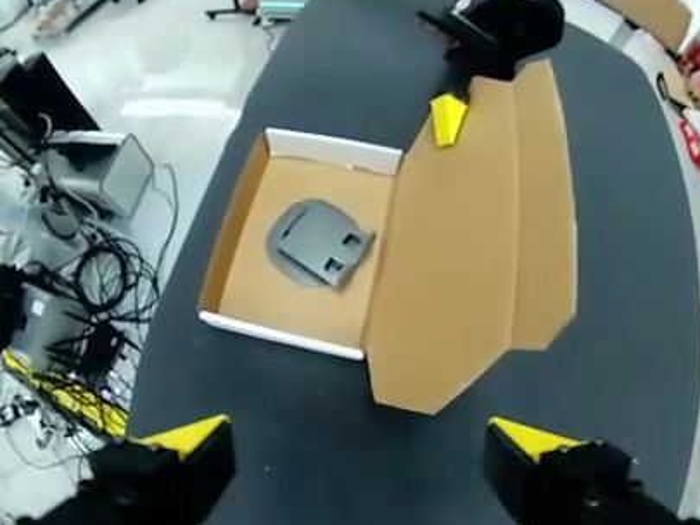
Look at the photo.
The z-distance from the camera to the stand @ (318, 237) is 33 cm.
The image puts the spot at pixel (310, 461) at a depth of 28 cm.
Of the tray @ (232, 232) and the spot at pixel (78, 263), the one sitting further away is the spot at pixel (78, 263).
From where the picture was taken, the spot at pixel (462, 268) is about 21 cm away.
Measured in 3D, the distance from the tray @ (232, 232) to the stand @ (318, 237) is 8 cm.
The camera is separated from the spot at pixel (146, 280) by 100 cm.
